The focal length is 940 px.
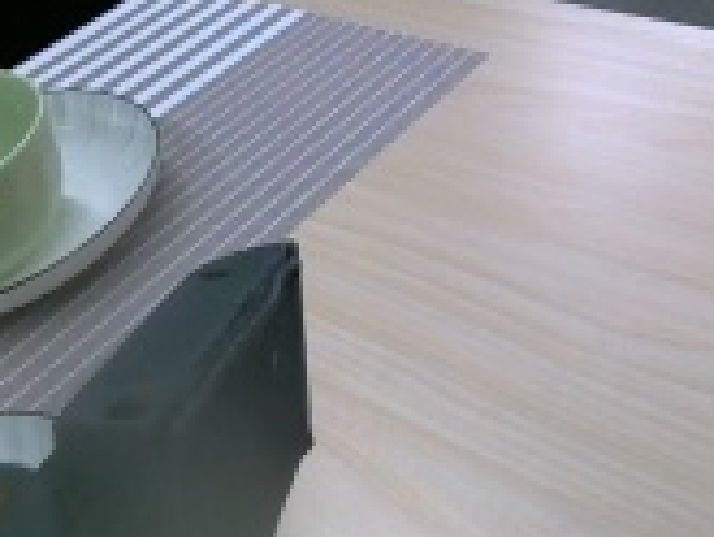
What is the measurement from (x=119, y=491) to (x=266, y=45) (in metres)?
0.57

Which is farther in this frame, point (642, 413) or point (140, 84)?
point (140, 84)

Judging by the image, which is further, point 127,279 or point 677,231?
point 127,279

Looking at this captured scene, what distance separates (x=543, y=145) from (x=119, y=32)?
0.35 meters

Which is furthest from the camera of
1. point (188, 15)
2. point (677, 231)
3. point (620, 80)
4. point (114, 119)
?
point (188, 15)

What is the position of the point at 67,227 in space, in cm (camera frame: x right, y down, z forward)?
(-14.0, -2.1, 49.3)

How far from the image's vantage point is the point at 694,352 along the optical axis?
1.152 feet

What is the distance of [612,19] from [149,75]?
29.3cm

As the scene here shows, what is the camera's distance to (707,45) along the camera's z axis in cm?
50.5

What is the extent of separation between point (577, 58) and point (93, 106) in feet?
0.89

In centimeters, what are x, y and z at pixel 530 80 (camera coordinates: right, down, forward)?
(9.8, -10.6, 51.9)

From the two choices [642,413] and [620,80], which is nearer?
[642,413]

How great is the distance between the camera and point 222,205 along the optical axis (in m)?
0.50

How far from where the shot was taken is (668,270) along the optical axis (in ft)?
1.27

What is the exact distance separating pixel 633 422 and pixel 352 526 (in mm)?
108

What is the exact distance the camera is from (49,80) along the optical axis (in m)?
0.65

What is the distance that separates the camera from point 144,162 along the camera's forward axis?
0.50 meters

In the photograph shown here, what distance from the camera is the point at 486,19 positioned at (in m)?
0.58

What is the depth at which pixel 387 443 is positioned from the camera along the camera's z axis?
0.36m

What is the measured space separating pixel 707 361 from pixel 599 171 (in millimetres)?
130

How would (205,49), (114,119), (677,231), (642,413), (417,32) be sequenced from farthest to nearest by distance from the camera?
1. (205,49)
2. (417,32)
3. (114,119)
4. (677,231)
5. (642,413)

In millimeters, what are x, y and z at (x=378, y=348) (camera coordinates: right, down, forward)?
(10, 33, 396)

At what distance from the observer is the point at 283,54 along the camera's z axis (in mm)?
605
